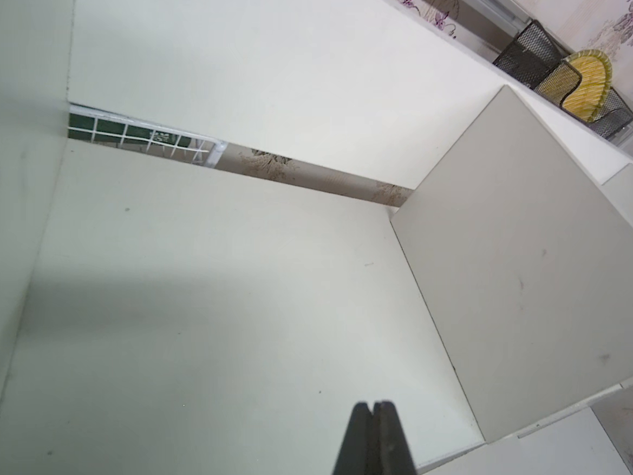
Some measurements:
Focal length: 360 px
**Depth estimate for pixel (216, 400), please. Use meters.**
0.139 m.

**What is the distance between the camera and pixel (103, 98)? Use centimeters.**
14.9 cm.

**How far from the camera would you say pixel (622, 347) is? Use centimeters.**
13.0 cm.

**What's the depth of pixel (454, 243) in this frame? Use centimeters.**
20.0 cm.

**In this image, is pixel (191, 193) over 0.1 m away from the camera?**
Yes.

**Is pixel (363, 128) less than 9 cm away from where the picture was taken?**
No.

